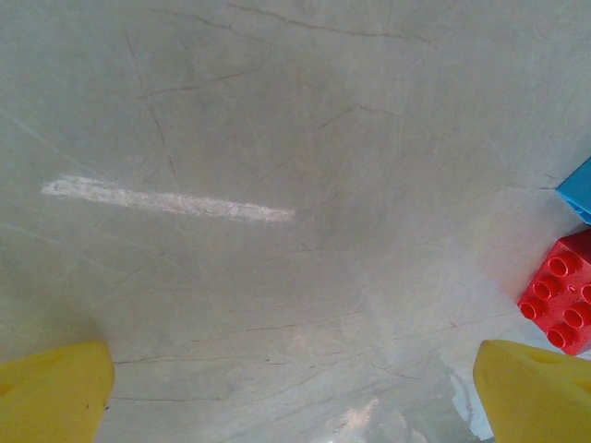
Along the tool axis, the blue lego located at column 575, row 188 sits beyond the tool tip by 0.049 m.
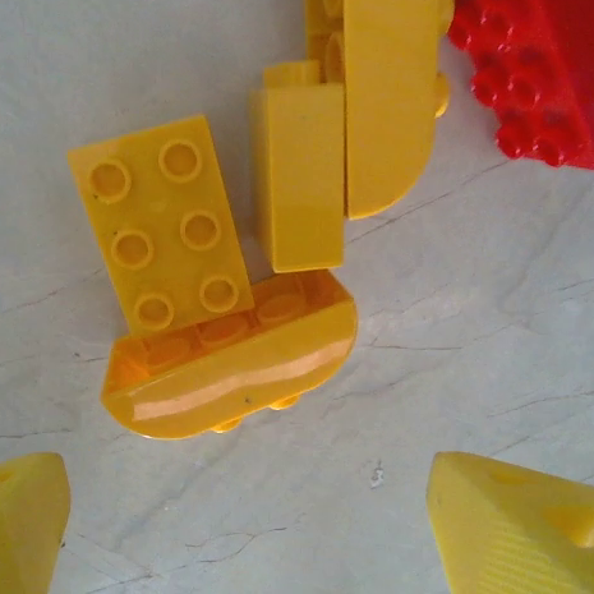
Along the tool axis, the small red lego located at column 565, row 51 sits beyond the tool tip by 0.045 m.
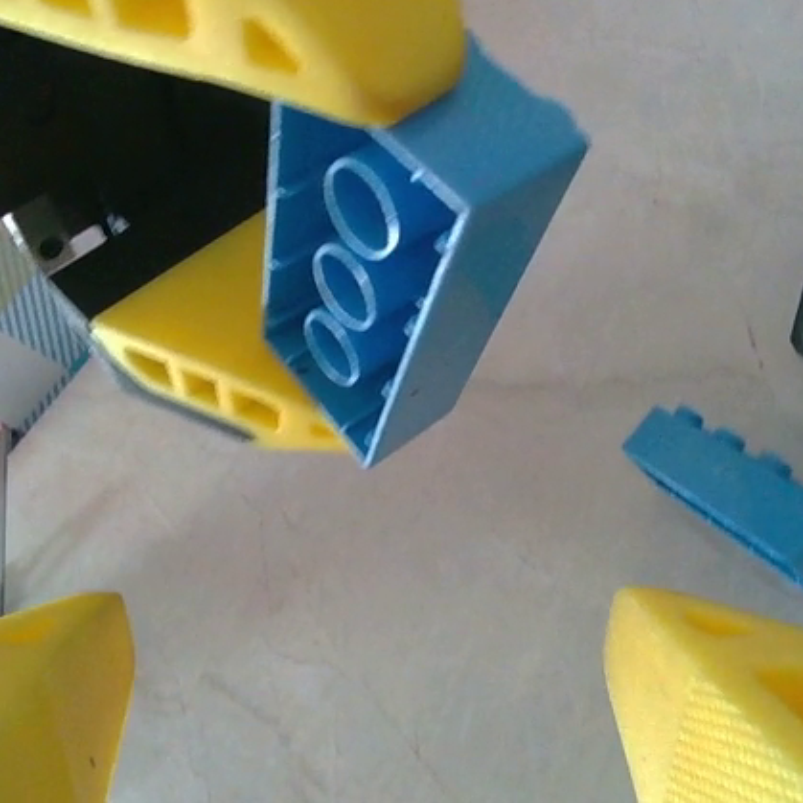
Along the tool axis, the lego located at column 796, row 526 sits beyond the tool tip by 0.090 m.
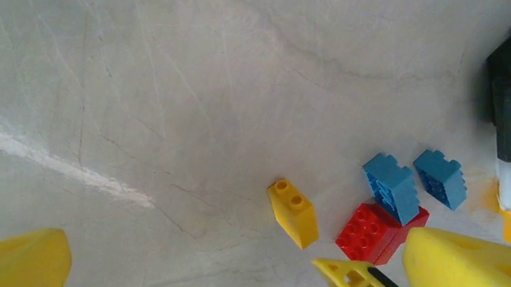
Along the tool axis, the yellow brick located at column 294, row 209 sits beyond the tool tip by 0.102 m.
